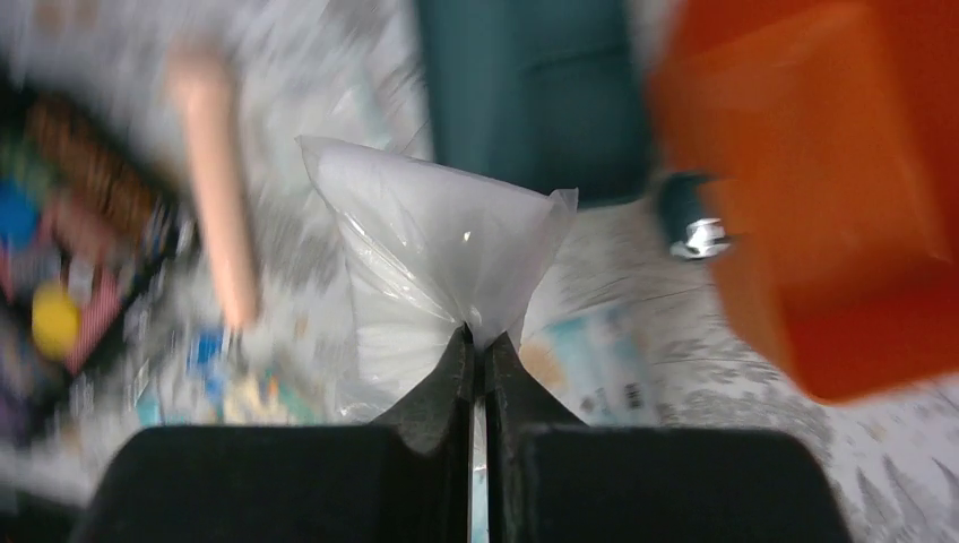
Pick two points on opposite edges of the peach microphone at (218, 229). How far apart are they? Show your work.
True size ~ 22.3 cm
Edges: (196, 49), (231, 328)
Apparent size = sqrt((231 - 196)**2 + (328 - 49)**2) = 281 px
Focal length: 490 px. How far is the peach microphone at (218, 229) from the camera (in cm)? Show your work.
Depth = focal length * true size / apparent size = 490 * 22.3 / 281 = 38.9 cm
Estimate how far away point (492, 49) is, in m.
0.365
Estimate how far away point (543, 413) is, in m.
0.082
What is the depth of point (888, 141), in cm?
32.1
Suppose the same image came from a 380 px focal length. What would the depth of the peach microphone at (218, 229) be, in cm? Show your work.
Depth = focal length * true size / apparent size = 380 * 22.3 / 281 = 30.2 cm
